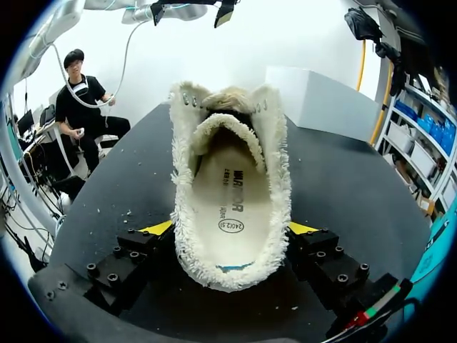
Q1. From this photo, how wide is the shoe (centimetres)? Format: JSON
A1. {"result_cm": 7.1}

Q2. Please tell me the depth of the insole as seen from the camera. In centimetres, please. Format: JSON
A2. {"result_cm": 11.0}

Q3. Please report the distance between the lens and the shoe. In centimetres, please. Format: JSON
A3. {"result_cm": 15.6}

